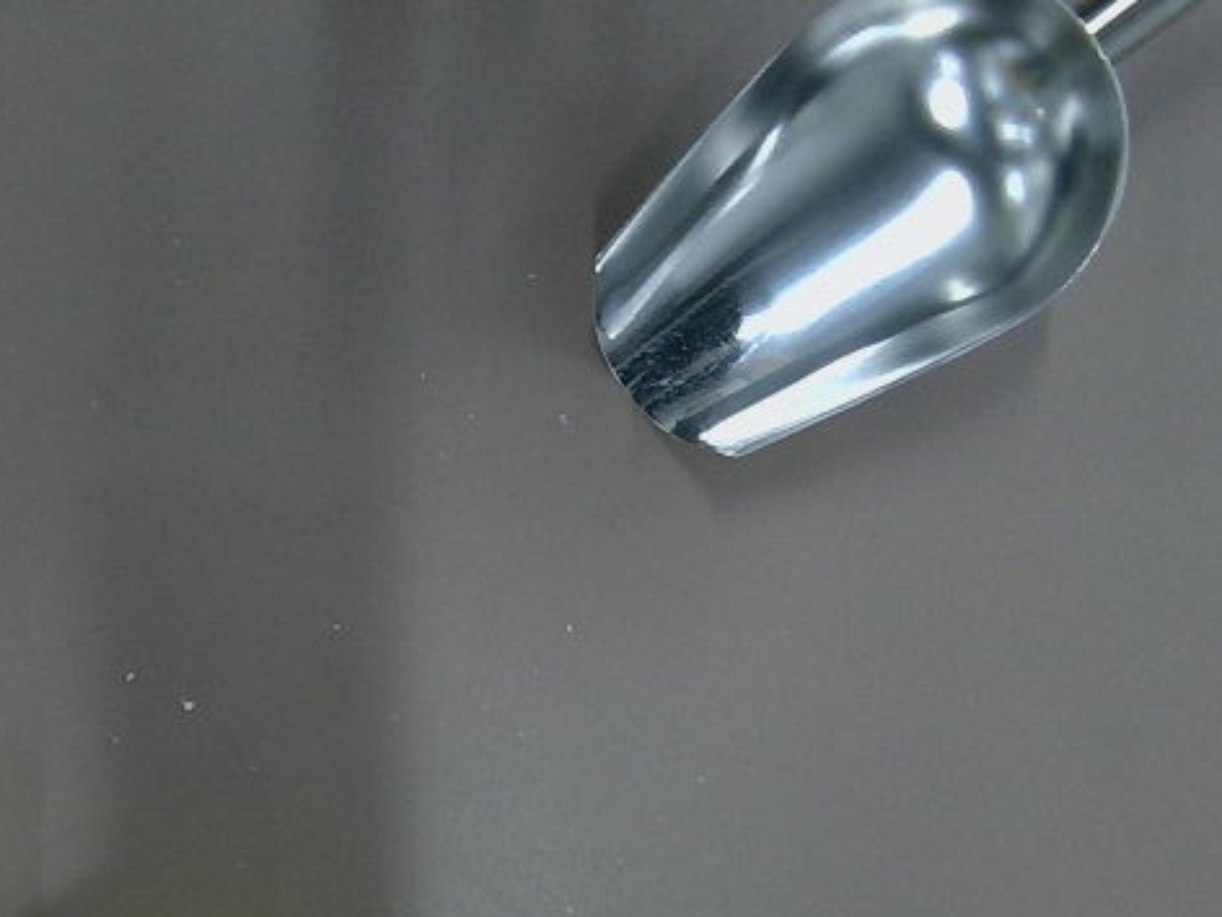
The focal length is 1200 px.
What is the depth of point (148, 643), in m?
0.366
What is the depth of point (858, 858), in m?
0.367
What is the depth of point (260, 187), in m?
0.356
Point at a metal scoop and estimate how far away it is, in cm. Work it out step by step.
Position in the image: (868, 205)
Edge pixels: (824, 17), (1079, 271)
Apparent size = sqrt((1079 - 824)^2 + (271 - 17)^2) = 360 px
Real size: about 9.6 cm
Distance = focal length * real size / apparent size = 1200 * 9.6 / 360 = 32.0 cm
